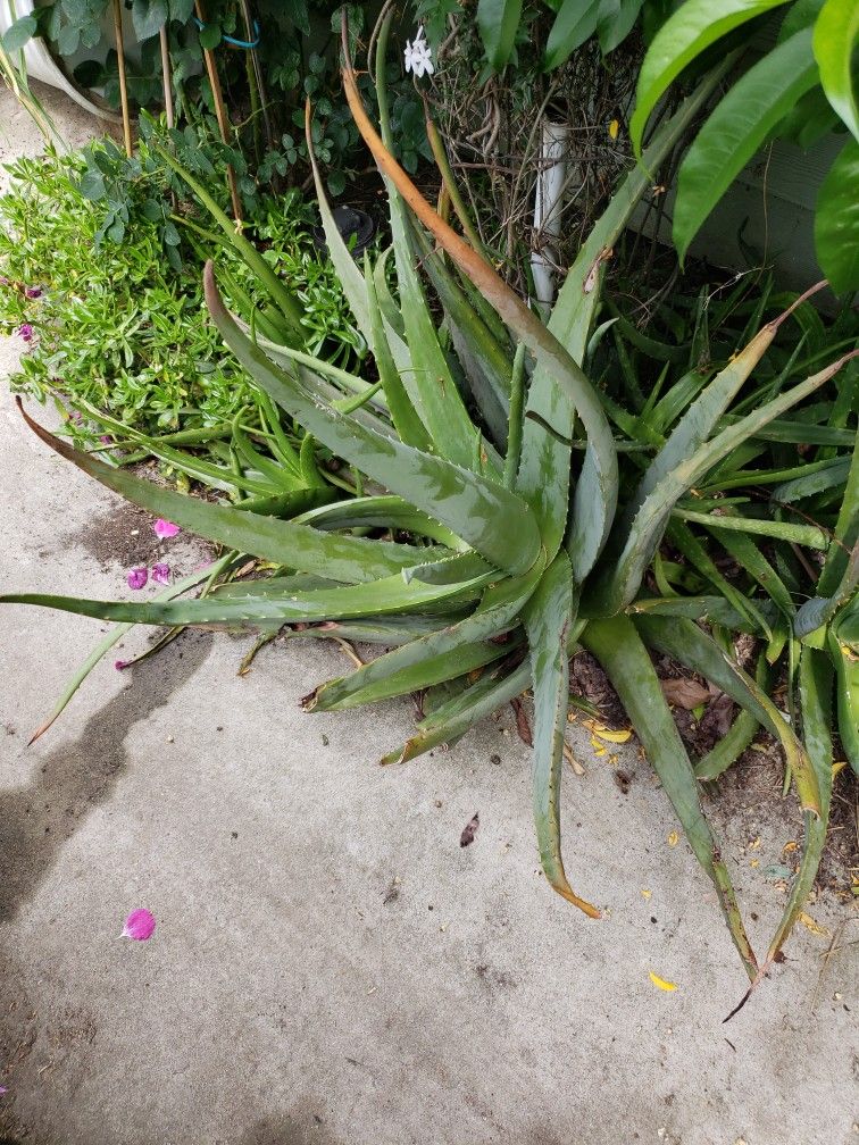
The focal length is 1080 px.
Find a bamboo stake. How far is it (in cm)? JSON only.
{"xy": [166, 78], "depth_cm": 216.8}
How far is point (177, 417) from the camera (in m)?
2.16
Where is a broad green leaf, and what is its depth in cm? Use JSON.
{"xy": [575, 336], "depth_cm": 145.4}
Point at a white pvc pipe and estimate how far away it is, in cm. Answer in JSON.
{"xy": [548, 207], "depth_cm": 177.6}
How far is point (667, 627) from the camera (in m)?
1.61
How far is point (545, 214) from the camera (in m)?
1.78
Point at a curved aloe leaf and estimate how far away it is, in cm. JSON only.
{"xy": [527, 334], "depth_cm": 106.9}
